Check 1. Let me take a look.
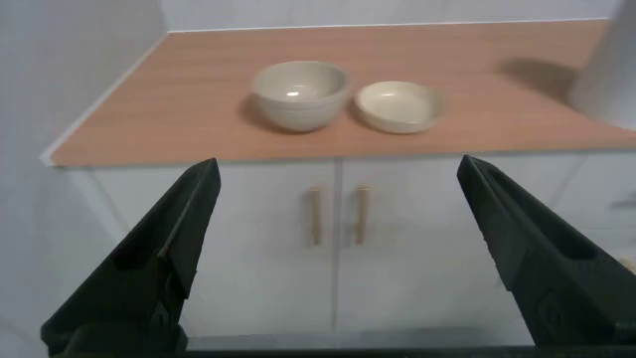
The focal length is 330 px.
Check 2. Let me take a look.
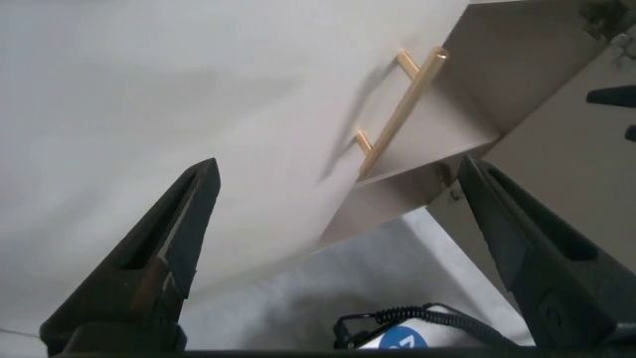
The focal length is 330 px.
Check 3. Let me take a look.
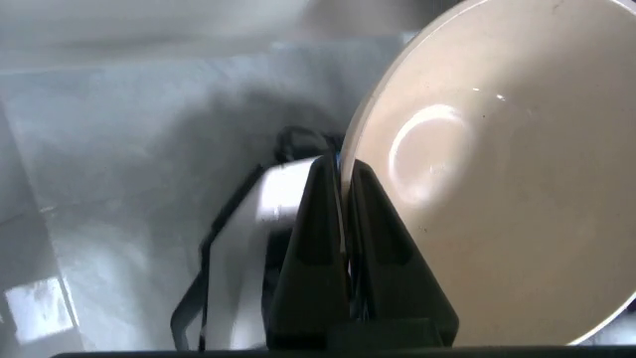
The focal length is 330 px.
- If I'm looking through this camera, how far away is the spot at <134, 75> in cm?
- Approximately 56.3 centimetres.
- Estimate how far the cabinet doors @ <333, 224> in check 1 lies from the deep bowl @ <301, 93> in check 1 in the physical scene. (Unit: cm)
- Approximately 23.9 centimetres.
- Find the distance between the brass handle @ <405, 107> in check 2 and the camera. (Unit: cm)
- Approximately 24.4 centimetres.
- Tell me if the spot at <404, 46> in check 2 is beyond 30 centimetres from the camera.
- Nope.
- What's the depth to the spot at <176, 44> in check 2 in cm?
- Approximately 12.7 centimetres.
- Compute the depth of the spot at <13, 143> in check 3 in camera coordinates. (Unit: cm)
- Approximately 51.5 centimetres.
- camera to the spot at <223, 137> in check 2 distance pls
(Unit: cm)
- Approximately 19.9 centimetres.
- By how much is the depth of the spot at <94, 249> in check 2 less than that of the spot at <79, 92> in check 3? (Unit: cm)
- 30.3 centimetres.
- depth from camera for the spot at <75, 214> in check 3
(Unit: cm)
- Approximately 57.6 centimetres.
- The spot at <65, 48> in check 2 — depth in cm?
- Approximately 10.8 centimetres.
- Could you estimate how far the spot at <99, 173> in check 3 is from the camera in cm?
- Approximately 57.6 centimetres.
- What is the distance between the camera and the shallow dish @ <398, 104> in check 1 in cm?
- Approximately 54.7 centimetres.
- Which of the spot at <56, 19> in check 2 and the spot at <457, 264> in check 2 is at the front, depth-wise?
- The spot at <56, 19> in check 2.
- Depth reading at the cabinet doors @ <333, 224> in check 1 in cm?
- Approximately 59.7 centimetres.
